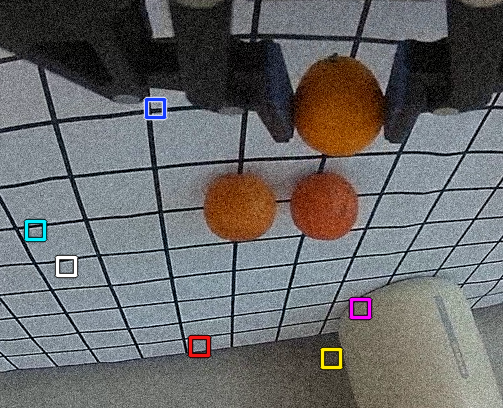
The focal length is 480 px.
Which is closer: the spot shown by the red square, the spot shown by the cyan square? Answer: The spot shown by the cyan square
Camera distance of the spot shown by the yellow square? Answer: ~50.2cm
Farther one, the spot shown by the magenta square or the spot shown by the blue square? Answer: The spot shown by the magenta square
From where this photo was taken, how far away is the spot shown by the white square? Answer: ~31.4cm
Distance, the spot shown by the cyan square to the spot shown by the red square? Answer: ~23.9cm
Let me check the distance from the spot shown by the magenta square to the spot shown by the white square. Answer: ~25.5cm
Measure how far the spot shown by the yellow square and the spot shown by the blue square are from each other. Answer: ~37.5cm
